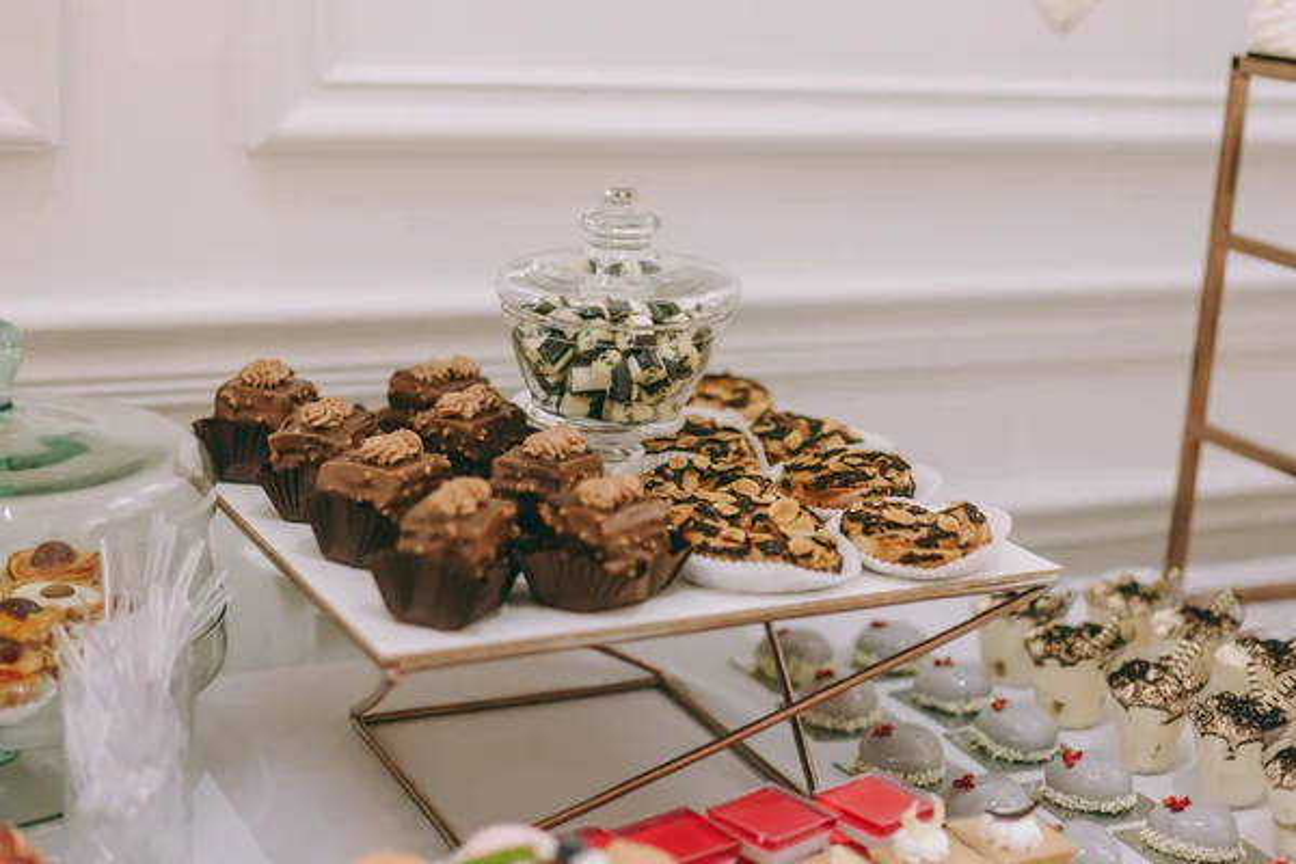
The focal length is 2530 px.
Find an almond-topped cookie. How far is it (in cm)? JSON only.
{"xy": [914, 532], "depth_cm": 105.9}
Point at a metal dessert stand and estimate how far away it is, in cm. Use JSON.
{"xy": [601, 640], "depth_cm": 97.2}
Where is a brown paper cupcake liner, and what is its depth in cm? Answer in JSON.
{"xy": [595, 582], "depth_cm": 98.4}
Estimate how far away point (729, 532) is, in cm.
103.5
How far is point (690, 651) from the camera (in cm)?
132.9
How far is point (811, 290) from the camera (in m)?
1.43
